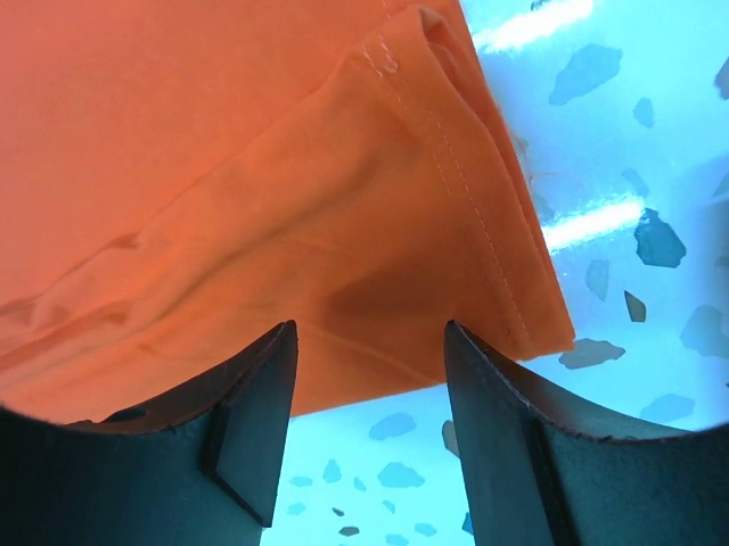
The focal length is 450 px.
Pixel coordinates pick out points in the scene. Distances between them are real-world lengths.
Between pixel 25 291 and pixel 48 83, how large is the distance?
0.296ft

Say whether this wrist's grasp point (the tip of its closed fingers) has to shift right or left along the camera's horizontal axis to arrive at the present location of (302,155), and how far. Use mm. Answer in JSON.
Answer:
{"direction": "left", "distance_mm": 21}

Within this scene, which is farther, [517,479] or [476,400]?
[476,400]

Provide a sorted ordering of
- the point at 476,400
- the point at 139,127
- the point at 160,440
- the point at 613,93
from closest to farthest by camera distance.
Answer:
the point at 160,440 → the point at 476,400 → the point at 613,93 → the point at 139,127

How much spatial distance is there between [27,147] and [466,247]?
0.166m

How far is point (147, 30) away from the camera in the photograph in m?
0.142

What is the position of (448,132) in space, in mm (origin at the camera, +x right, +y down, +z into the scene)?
(22, -43, 130)

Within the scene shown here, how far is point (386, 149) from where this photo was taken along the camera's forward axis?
0.137 m

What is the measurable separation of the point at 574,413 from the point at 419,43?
0.098 meters

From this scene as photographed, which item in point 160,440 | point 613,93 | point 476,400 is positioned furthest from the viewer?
point 613,93

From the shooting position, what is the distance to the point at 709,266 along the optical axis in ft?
0.455

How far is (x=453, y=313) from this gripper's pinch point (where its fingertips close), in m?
0.031

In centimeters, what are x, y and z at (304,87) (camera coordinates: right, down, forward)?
(-2.2, -6.1, 14.0)

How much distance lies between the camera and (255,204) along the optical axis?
151 mm

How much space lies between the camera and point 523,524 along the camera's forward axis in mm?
73

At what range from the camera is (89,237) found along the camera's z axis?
6.91 inches

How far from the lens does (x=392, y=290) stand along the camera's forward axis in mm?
156

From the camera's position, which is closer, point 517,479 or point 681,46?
point 517,479

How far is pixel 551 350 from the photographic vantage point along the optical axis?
0.153 meters

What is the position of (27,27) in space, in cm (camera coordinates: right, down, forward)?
(-11.7, -8.5, 15.0)

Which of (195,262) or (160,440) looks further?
(195,262)

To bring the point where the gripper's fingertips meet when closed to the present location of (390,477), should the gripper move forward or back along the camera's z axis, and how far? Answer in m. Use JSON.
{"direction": "forward", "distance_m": 0.045}

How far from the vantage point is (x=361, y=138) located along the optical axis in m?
0.136

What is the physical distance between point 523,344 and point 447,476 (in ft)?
0.241

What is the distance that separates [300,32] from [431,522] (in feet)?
0.660

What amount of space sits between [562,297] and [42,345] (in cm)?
21.6

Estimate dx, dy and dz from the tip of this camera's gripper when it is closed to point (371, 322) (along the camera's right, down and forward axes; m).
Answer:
(0.001, -0.003, 0.014)
